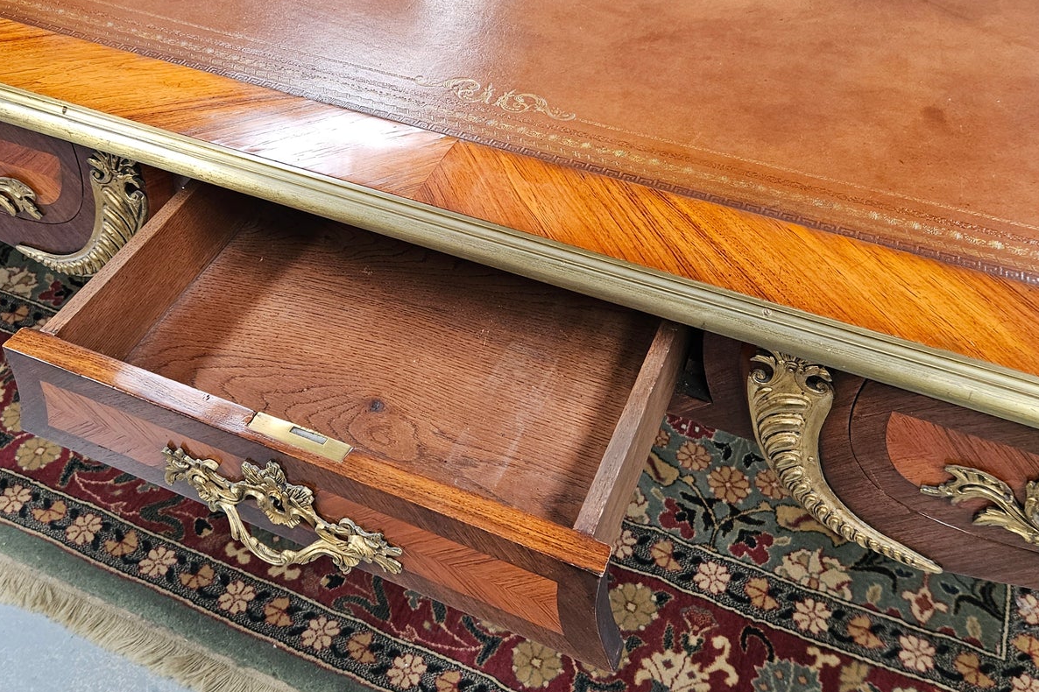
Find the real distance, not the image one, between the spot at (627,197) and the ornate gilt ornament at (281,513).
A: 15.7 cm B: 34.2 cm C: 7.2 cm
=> B
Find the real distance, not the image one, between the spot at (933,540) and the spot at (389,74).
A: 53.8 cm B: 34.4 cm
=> A
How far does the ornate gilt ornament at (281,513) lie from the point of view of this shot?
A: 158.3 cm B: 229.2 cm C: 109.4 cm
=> C
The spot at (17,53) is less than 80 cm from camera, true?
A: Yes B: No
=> B
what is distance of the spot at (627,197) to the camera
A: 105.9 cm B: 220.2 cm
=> A
